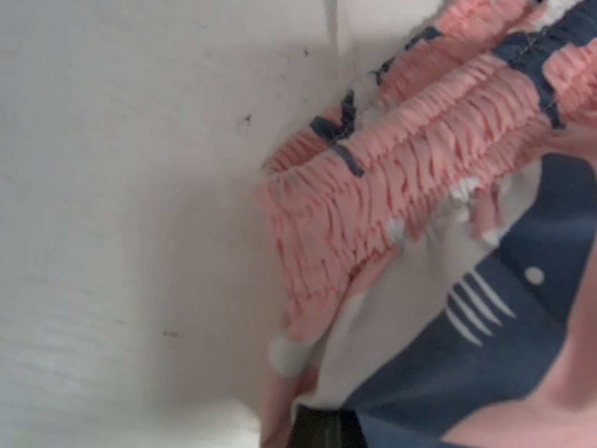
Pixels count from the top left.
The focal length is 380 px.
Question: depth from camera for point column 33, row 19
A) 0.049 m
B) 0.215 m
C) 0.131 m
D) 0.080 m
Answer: D

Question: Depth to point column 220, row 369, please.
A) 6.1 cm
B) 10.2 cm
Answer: B

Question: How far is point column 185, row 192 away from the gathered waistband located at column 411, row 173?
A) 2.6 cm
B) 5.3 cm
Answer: B

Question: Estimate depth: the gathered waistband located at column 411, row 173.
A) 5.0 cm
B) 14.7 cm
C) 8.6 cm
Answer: C

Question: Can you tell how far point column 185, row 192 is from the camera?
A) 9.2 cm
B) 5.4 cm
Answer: A

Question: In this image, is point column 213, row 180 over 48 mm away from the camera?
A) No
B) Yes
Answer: B

